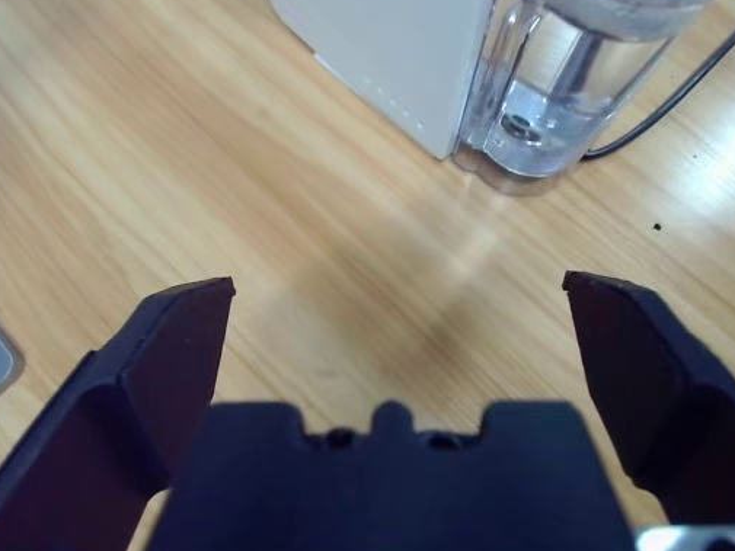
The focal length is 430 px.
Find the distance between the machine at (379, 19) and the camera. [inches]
9.3in
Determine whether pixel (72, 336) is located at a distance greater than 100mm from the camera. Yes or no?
Yes
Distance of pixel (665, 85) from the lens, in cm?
30.7cm
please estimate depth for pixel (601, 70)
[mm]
181mm
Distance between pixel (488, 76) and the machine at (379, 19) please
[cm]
6.7cm
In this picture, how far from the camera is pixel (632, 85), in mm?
194mm
